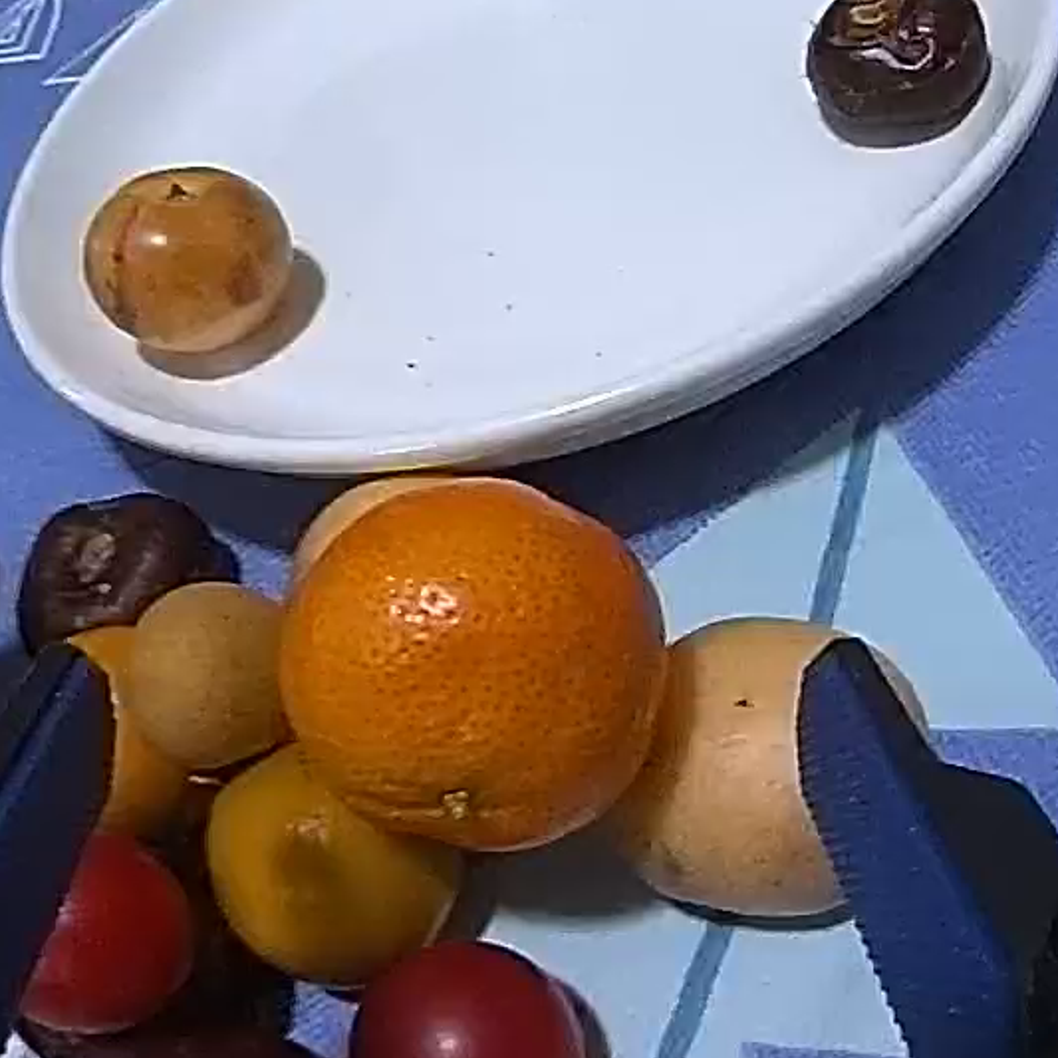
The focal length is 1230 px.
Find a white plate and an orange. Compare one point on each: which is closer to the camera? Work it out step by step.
White plate: at (513, 82), depth ≈ 31.0 cm
Orange: at (469, 656), depth ≈ 12.9 cm
Comparison: 12.9 < 31.0
Answer: orange
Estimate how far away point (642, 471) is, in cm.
21.9
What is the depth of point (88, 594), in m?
0.219
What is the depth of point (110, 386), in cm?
24.0
